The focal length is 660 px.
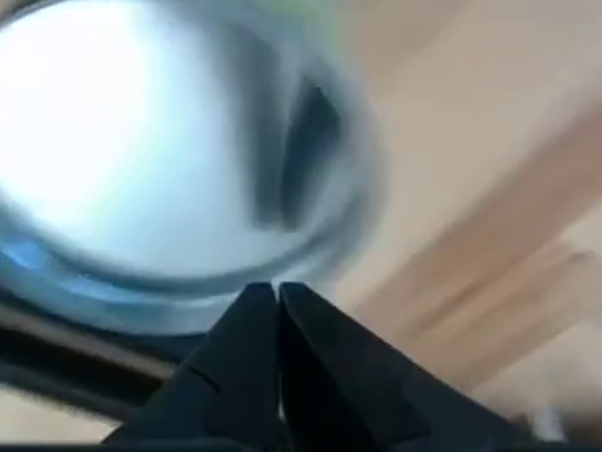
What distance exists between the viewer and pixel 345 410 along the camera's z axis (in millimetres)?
70

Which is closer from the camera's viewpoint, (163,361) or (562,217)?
(562,217)

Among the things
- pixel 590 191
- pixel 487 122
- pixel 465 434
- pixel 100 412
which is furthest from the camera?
pixel 100 412

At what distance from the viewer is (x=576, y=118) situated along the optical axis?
0.212 metres

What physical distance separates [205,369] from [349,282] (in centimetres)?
19.0

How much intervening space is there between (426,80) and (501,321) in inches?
4.78

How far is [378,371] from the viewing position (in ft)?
0.247

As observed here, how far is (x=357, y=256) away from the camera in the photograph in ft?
0.826

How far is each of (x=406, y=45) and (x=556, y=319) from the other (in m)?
0.144

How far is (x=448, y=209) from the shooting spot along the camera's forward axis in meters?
0.237

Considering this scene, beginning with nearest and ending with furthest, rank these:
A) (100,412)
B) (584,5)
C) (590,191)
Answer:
(584,5) < (590,191) < (100,412)

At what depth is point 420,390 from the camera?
0.234 feet

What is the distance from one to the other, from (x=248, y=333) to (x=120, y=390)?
0.717 feet

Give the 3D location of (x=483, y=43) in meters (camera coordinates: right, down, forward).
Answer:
(0.051, -0.052, 0.193)

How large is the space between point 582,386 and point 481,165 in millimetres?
142

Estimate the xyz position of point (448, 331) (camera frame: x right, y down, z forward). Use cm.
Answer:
(6.0, 4.3, 28.4)

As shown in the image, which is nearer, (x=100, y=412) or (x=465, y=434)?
(x=465, y=434)

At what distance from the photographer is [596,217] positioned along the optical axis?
24.2 cm

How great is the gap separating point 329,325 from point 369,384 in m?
0.018

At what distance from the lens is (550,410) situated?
1.071 ft

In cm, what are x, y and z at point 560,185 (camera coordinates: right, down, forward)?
(8.5, -1.4, 23.1)

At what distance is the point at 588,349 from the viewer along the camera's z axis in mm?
294
